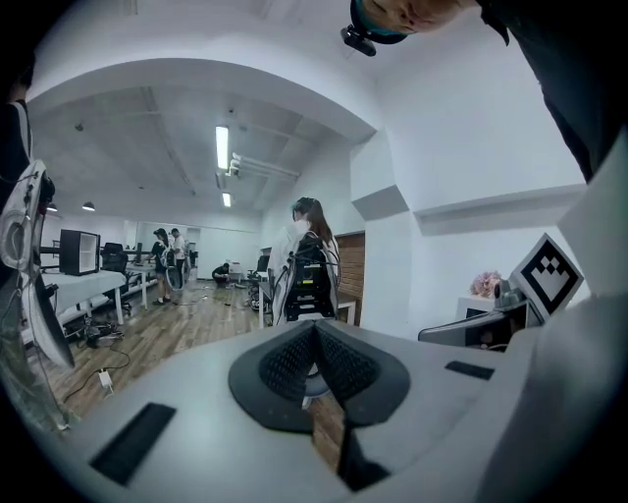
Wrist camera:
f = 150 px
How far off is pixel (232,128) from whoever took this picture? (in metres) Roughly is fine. Roughly 2.04 m.
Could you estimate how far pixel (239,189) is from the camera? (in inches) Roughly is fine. Roughly 166 in.
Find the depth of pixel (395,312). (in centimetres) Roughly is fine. Roughly 89 cm.
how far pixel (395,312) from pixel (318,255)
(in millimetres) Roughly 681 mm.
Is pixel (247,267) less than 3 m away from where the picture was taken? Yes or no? No.
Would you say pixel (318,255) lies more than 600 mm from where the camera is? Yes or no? Yes.
